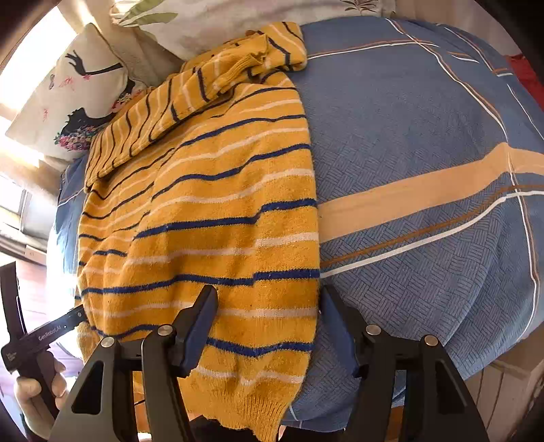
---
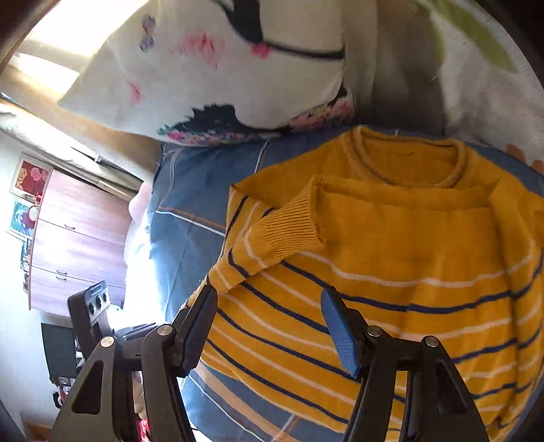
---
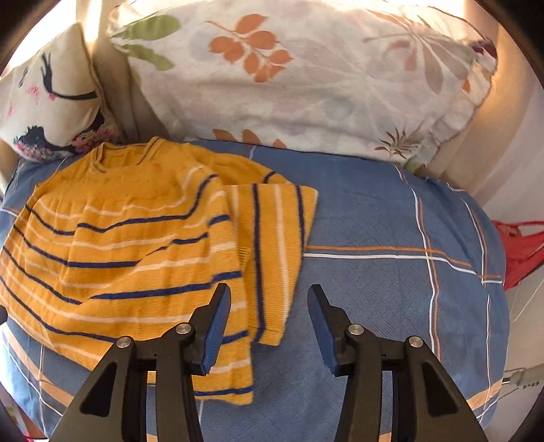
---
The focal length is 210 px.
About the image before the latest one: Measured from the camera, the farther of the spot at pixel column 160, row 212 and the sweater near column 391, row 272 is the spot at pixel column 160, row 212.
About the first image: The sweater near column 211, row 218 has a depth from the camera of 6 inches.
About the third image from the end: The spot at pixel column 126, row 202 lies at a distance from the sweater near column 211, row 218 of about 6 inches.
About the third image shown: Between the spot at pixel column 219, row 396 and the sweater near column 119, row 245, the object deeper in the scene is the sweater near column 119, row 245.
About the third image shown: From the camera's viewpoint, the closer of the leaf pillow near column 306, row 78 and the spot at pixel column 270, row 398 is the spot at pixel column 270, row 398.
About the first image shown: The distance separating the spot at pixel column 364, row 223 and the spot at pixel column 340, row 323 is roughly 3 inches.
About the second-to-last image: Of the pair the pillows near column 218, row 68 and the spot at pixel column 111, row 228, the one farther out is the spot at pixel column 111, row 228.
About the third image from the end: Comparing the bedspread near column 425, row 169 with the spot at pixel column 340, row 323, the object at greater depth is the bedspread near column 425, row 169.
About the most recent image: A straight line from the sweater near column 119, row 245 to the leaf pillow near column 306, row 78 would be 10 inches long.
